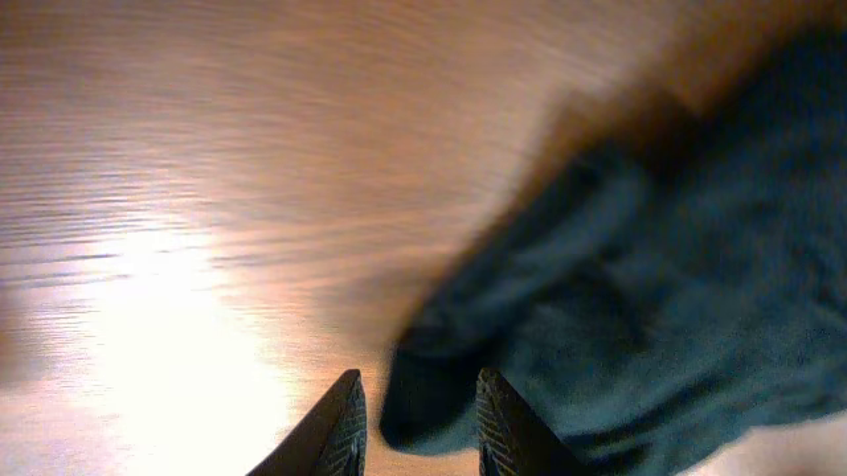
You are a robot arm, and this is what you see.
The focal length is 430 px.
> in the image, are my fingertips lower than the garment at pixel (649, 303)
Yes.
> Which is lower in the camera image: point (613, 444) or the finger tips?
In the camera image, point (613, 444) appears lower than the finger tips.
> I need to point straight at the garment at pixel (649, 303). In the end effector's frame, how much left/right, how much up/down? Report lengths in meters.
Move 0.091 meters to the right and 0.027 meters down.
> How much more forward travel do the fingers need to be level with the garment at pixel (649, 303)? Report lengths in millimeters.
About 73 millimeters.
